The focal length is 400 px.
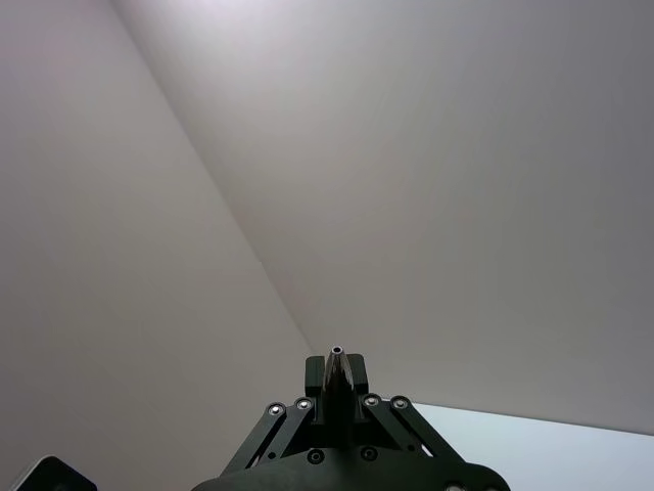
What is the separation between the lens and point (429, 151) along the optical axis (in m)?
0.51

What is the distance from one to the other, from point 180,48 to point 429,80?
0.51 metres

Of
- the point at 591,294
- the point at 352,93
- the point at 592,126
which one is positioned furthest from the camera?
the point at 352,93

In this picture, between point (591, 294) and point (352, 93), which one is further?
point (352, 93)

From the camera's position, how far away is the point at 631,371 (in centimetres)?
46.5

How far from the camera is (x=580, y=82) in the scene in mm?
362

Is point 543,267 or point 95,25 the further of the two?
point 95,25

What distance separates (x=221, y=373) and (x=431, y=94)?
62.2 centimetres

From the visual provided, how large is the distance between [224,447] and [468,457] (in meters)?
0.43

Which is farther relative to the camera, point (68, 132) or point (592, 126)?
point (68, 132)

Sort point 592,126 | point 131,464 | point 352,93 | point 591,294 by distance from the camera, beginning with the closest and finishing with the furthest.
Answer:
point 592,126 < point 591,294 < point 352,93 < point 131,464

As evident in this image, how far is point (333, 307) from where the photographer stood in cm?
84.9

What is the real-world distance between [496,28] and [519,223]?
214 mm

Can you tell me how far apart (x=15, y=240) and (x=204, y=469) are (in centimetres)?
49.0

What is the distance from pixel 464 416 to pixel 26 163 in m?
0.82

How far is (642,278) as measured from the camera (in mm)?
408

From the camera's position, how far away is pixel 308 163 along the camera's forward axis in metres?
0.67

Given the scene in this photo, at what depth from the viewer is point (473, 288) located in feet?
1.87

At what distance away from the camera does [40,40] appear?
0.65 meters

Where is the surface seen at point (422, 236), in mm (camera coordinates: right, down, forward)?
(142, -13, 587)

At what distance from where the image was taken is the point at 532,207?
1.481ft

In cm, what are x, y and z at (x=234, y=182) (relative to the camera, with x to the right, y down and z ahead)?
(-19.4, -13.5, 85.8)

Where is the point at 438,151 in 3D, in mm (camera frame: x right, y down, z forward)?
(141, -117, 500)
